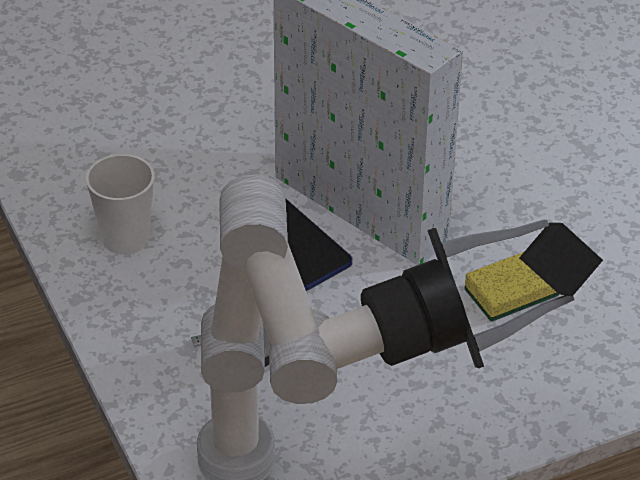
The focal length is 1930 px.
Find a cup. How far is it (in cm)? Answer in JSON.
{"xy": [122, 201], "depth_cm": 208.8}
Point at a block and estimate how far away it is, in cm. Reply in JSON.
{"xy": [561, 259], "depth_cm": 174.5}
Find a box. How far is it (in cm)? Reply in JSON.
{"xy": [367, 118], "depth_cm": 207.0}
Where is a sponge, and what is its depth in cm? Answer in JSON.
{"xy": [506, 287], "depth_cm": 209.1}
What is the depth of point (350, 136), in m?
2.108
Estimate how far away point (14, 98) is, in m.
2.353
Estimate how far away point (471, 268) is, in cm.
214.8
